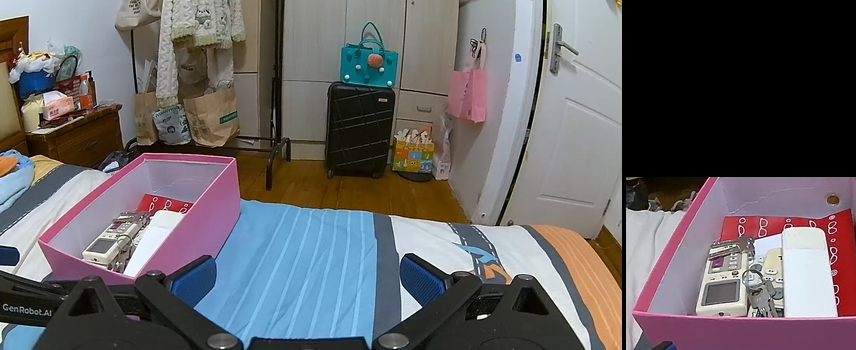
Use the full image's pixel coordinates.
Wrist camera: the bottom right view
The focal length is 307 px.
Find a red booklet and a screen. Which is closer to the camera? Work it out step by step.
Red booklet: at (844, 250), depth ≈ 37.6 cm
Screen: at (723, 285), depth ≈ 33.1 cm
Depths: 33.1 < 37.6
Closer to the camera: screen
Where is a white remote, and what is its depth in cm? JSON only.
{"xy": [807, 274], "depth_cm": 31.7}
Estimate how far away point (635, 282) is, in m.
0.43
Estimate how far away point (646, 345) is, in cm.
33.3
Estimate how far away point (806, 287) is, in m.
0.31
